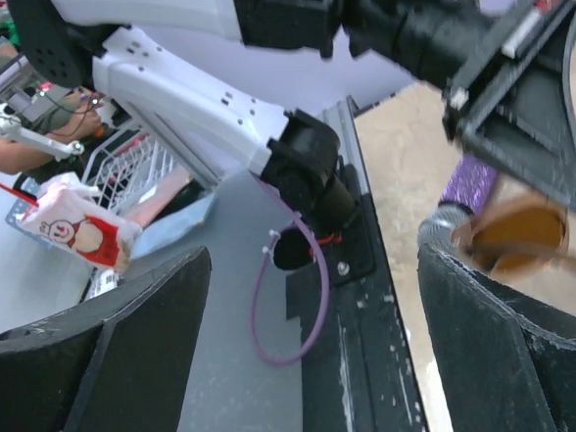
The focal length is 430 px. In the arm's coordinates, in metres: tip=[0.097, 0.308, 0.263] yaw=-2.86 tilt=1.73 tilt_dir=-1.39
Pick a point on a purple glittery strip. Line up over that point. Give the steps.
Purple glittery strip: at (472, 181)
Where the gripper would land: below the picture
Gap right in the picture: about 0.071 m
Gap up in the picture: about 0.253 m
Picture right, in the arm's axes = (cos(yaw), sin(yaw)) = (cos(-2.86), sin(-2.86)) = (-0.961, -0.278)
Picture up, in the arm's axes = (-sin(yaw), cos(yaw)) = (0.278, -0.961)
Move = gap right * picture right + gap up * picture up = 0.071 * (-0.961, -0.278) + 0.253 * (0.278, -0.961) = (0.002, -0.263) m
Target = tip + move = (0.097, 0.308) + (0.002, -0.263) = (0.099, 0.045) m
Distance to move = sqrt(0.002^2 + (-0.263)^2) = 0.263 m
Lined up before moving (within 0.02 m)? 0.263 >= 0.02, so no
